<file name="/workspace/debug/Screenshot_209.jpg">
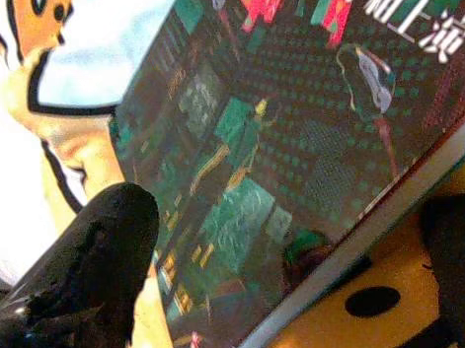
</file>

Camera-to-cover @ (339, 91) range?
From the look of it, the cover @ (339, 91) is 9.5 centimetres from the camera.
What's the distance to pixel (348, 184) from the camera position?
Seen from the camera, pixel (348, 184) lies at a depth of 8.8 centimetres.
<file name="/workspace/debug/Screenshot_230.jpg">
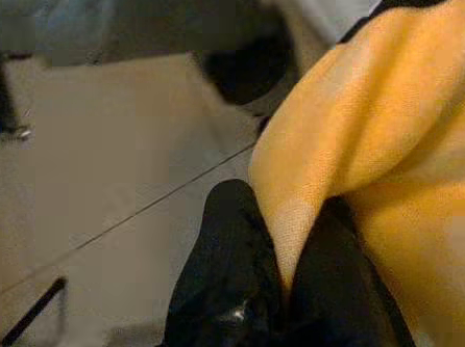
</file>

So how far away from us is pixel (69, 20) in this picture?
The camera is separated from pixel (69, 20) by 22.8 centimetres.
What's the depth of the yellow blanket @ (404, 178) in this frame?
Seen from the camera, the yellow blanket @ (404, 178) lies at a depth of 7.6 centimetres.
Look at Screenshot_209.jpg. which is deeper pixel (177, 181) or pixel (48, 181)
Given pixel (177, 181) and pixel (48, 181), the farther one from the lens is pixel (48, 181).
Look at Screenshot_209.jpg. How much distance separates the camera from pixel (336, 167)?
The distance from the camera to pixel (336, 167) is 9.2 centimetres.
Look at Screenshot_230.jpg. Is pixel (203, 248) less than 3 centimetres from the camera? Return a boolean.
False
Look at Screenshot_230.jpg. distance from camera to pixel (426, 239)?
In camera coordinates, pixel (426, 239) has a depth of 7.7 centimetres.
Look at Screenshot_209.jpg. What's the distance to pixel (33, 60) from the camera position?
The distance from the camera to pixel (33, 60) is 22.4 centimetres.
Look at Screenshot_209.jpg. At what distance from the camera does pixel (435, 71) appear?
The distance from the camera to pixel (435, 71) is 7.4 centimetres.
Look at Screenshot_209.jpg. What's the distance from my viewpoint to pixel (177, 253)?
The photo places pixel (177, 253) at a depth of 14.6 centimetres.
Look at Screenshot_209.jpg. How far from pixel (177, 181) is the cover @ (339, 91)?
Measured in 3D, the distance from the cover @ (339, 91) to pixel (177, 181) is 7.9 centimetres.
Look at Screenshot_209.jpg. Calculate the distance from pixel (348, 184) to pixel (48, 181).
Between pixel (348, 184) and pixel (48, 181), the distance is 20.5 centimetres.
